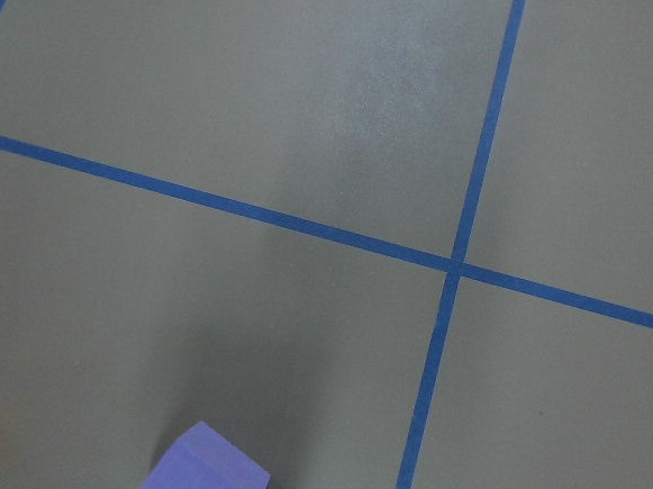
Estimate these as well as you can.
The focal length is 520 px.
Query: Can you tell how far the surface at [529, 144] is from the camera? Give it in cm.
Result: 39.0cm
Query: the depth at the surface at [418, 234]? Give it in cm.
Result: 38.0cm
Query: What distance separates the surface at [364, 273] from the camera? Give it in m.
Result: 0.375m
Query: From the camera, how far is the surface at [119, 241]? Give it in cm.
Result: 37.8cm
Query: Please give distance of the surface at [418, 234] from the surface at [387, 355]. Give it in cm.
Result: 9.0cm
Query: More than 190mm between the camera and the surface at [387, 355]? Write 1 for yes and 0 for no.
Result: 1
